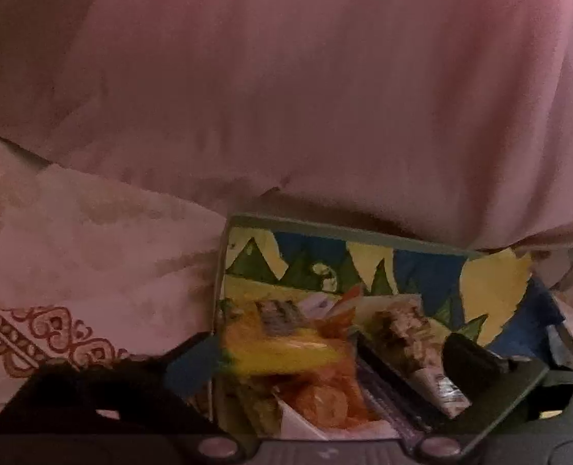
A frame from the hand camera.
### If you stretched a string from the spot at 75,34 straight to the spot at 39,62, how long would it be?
3.5 inches

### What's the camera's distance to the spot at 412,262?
15.8 inches

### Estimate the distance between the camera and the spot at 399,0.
16.8 inches

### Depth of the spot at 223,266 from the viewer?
11.9 inches

